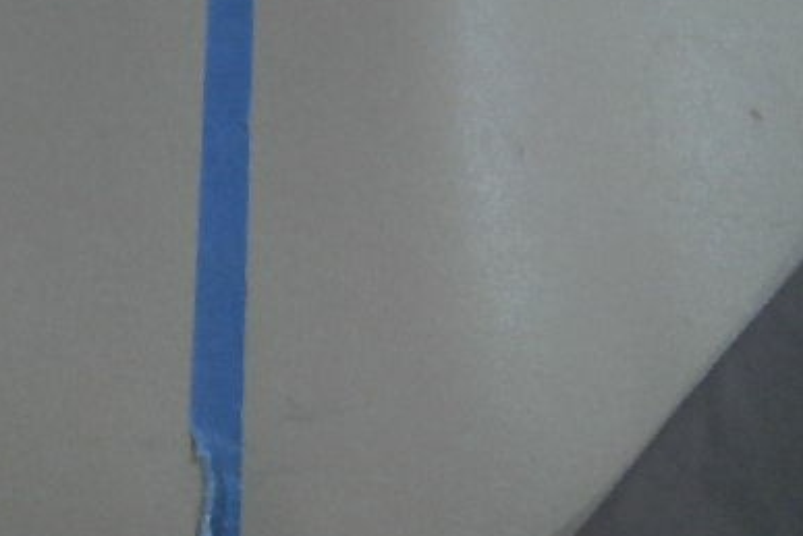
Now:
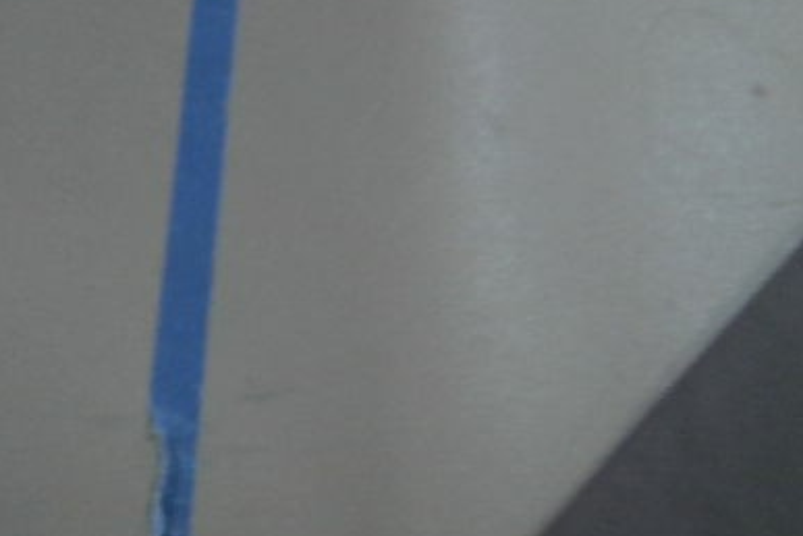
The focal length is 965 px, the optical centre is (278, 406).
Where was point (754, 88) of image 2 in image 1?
[750, 112]
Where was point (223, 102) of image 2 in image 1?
[247, 118]
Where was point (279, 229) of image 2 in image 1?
[311, 247]
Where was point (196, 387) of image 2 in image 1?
[237, 407]
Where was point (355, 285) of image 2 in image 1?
[389, 303]
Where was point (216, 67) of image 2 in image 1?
[239, 82]
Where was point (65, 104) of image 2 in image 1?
[87, 118]
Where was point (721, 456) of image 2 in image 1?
[740, 466]
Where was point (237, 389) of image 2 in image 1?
[279, 409]
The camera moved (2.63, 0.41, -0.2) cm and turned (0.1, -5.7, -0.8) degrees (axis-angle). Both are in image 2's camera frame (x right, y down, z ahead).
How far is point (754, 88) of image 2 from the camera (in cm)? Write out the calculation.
Match in image 1: (750, 112)
Lens distortion: small
Without the rotation = (750, 112) rotated by (-0.1, 5.7, 0.8) degrees = (880, 105)
Shift in x = 880 - 754 = 126 px
Pixels from centre = 880 - 278 = 602 px
Depth = (focal length * move right - pixels from centre * move ahead) / shift = (965 * 2.63 - 602 * (-0.2)) / 126 = (2537.95 - (-120.4)) / 126 = 2658.35 / 126 = 21.1 cm
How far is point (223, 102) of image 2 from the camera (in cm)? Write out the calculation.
Match in image 1: (247, 118)
Lens distortion: small
Without the rotation = (247, 118) rotated by (-0.1, 5.7, 0.8) degrees = (347, 120)
Shift in x = 347 - 223 = 124 px
Pixels from centre = 347 - 278 = 69 px
Depth = (focal length * move right - pixels from centre * move ahead) / shift = (965 * 2.63 - 69 * (-0.2)) / 124 = (2537.95 - (-13.8)) / 124 = 2551.75 / 124 = 20.6 cm
